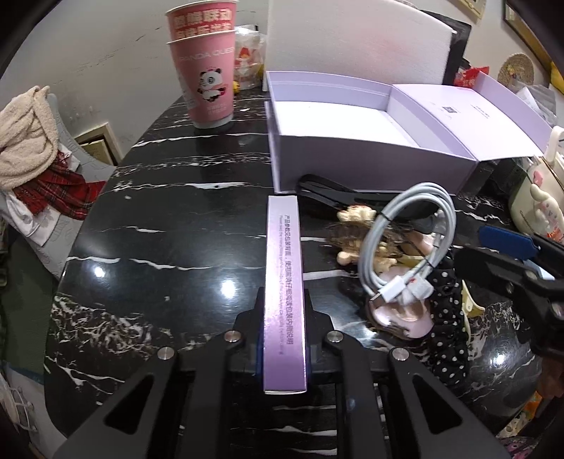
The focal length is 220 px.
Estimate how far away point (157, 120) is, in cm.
28.3
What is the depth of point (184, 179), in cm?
19.3
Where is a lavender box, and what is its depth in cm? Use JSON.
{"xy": [382, 147], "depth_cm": 14.6}
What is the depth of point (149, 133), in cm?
25.7
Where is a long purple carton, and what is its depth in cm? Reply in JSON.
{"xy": [284, 375], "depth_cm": 6.3}
